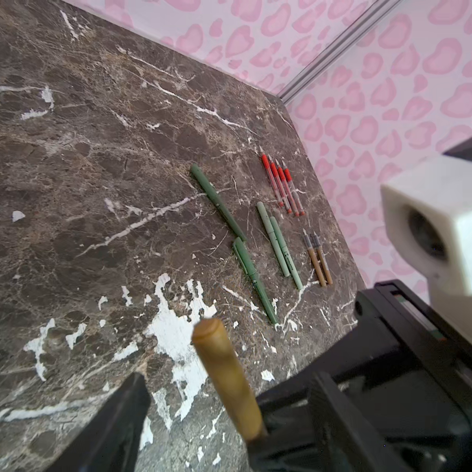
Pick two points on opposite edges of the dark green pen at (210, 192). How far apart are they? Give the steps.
True span ≈ 14.0 cm
Edge pixels: (191, 165), (245, 241)
Span in the image = √((245 − 191)² + (241 − 165)²) = 93 px
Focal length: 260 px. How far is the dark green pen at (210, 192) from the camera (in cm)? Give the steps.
Distance from the camera = focal length × true span ÷ span in the image = 260 × 14.0 ÷ 93 = 39.1 cm
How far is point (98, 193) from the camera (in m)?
0.292
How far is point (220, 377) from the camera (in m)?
0.094
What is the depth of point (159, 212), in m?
0.341
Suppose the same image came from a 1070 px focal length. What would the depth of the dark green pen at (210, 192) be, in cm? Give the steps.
Distance from the camera = focal length × true span ÷ span in the image = 1070 × 14.0 ÷ 93 = 161.1 cm
